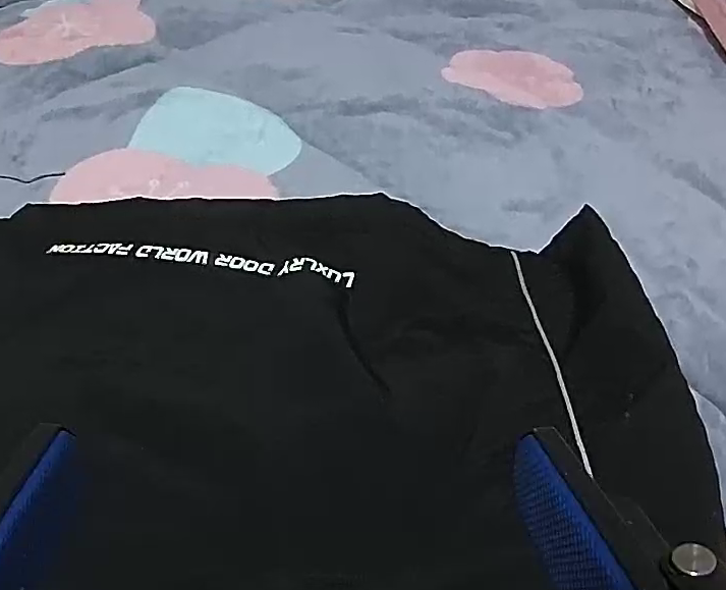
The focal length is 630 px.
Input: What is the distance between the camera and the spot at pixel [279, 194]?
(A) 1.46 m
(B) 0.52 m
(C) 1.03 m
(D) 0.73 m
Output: (B)
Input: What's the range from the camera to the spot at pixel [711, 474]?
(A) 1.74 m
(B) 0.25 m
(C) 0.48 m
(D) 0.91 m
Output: (B)
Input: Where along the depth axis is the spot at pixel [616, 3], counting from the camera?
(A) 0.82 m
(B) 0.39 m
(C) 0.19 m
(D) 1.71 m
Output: (A)
